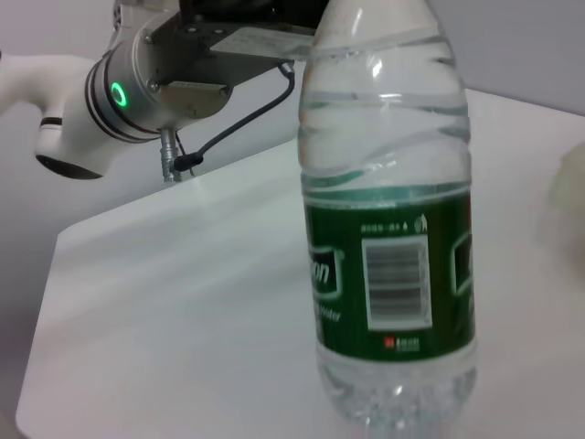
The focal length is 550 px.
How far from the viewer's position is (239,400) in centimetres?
36.5

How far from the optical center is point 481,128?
0.655 m

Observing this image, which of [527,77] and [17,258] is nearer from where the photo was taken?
[527,77]

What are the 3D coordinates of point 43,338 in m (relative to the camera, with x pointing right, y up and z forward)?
(-0.233, -0.108, 0.512)

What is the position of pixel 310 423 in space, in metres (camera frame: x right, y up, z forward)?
(0.007, -0.120, 0.328)

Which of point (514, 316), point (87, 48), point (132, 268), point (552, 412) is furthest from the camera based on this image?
point (87, 48)

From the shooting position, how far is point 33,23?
689mm

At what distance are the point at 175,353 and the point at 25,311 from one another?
1.630 ft

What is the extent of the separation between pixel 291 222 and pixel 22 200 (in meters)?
0.414

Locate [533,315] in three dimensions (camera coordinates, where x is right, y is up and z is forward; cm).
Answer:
(14.9, -6.0, 35.4)

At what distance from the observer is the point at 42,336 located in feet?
1.697

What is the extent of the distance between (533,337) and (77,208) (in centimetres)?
64.8

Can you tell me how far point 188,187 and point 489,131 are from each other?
1.306ft

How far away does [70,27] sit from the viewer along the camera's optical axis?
706 millimetres

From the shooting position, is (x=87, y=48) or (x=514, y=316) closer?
(x=514, y=316)

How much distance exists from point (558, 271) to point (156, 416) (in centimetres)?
29.1

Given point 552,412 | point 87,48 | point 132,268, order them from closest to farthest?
1. point 552,412
2. point 132,268
3. point 87,48

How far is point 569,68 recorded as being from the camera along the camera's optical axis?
598mm

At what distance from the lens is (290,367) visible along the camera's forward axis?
0.378 meters

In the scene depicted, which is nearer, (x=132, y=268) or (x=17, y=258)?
(x=132, y=268)

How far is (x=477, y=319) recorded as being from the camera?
36.5 centimetres

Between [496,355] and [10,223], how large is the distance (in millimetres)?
678

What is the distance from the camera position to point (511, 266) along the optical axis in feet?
1.326
